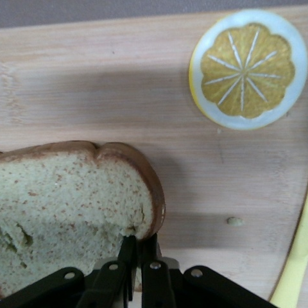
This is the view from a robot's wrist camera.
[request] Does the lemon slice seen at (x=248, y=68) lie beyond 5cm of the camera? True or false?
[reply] True.
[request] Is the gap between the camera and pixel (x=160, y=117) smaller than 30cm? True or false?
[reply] True.
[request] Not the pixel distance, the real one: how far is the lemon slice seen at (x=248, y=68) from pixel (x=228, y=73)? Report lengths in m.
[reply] 0.010m
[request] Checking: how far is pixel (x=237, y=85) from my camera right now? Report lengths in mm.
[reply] Estimated at 129mm.
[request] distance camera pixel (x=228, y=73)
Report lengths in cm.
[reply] That's 12.7cm.
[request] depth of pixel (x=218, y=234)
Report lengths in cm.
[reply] That's 16.6cm.
